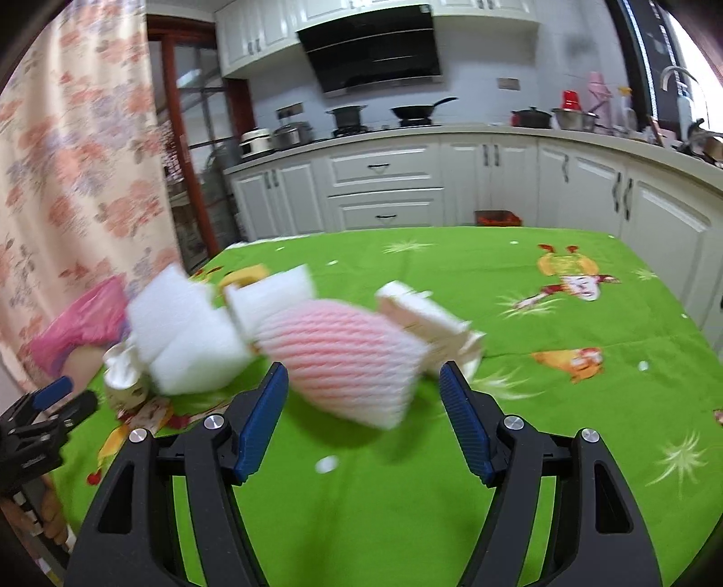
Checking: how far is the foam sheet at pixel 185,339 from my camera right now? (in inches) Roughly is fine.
Approximately 6 inches.
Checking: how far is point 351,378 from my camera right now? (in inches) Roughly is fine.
Approximately 6 inches.
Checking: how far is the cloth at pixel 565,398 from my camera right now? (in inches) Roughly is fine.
Approximately 6 inches.
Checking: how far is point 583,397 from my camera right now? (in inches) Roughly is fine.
Approximately 6 inches.
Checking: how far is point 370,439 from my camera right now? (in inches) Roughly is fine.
Approximately 7 inches.
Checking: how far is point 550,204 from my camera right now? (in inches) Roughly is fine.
Approximately 46 inches.
